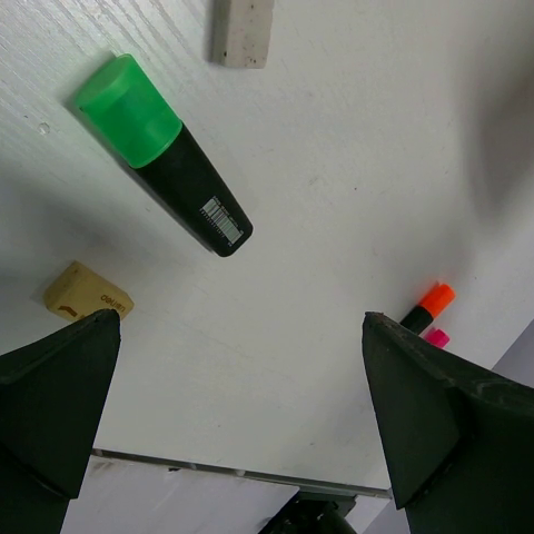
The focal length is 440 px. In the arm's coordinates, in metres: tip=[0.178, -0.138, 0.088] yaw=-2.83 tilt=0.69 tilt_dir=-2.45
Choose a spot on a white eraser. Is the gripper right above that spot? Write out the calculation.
White eraser: pixel (243, 27)
Where the gripper would land: (140, 227)
Offset right in the image ~ 0.049 m
Offset up in the image ~ 0.078 m
Image right, in the arm's axes = (cos(yaw), sin(yaw)) = (cos(-2.83), sin(-2.83)) = (-0.952, -0.307)
Image up, in the arm's axes = (-sin(yaw), cos(yaw)) = (0.307, -0.952)
Move = offset right * image right + offset up * image up = 0.049 * (-0.952, -0.307) + 0.078 * (0.307, -0.952) = (-0.023, -0.089) m
New position = tip + move = (0.178, -0.138) + (-0.023, -0.089) = (0.155, -0.227) m
Length of the move = sqrt((-0.023)**2 + (-0.089)**2) = 0.092 m
Lined up (within 0.02 m)? 0.092 >= 0.02, so no
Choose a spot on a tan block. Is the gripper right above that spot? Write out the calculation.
Tan block: pixel (88, 294)
Where the gripper would land: (140, 227)
Offset right in the image ~ -0.032 m
Offset up in the image ~ -0.017 m
Image right, in the arm's axes = (cos(yaw), sin(yaw)) = (cos(-2.83), sin(-2.83)) = (-0.952, -0.307)
Image up, in the arm's axes = (-sin(yaw), cos(yaw)) = (0.307, -0.952)
Move = offset right * image right + offset up * image up = -0.032 * (-0.952, -0.307) + (-0.017) * (0.307, -0.952) = (0.025, 0.026) m
New position = tip + move = (0.178, -0.138) + (0.025, 0.026) = (0.203, -0.112) m
Length of the move = sqrt(0.025**2 + 0.026**2) = 0.036 m
Lined up (within 0.02 m)? 0.036 >= 0.02, so no
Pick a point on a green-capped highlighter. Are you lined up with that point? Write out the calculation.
Green-capped highlighter: pixel (165, 156)
Where the gripper would land: (140, 227)
Offset right in the image ~ 0.009 m
Offset up in the image ~ 0.037 m
Image right, in the arm's axes = (cos(yaw), sin(yaw)) = (cos(-2.83), sin(-2.83)) = (-0.952, -0.307)
Image up, in the arm's axes = (-sin(yaw), cos(yaw)) = (0.307, -0.952)
Move = offset right * image right + offset up * image up = 0.009 * (-0.952, -0.307) + 0.037 * (0.307, -0.952) = (0.003, -0.038) m
New position = tip + move = (0.178, -0.138) + (0.003, -0.038) = (0.181, -0.176) m
Length of the move = sqrt(0.003**2 + (-0.038)**2) = 0.038 m
Lined up (within 0.02 m)? 0.038 >= 0.02, so no
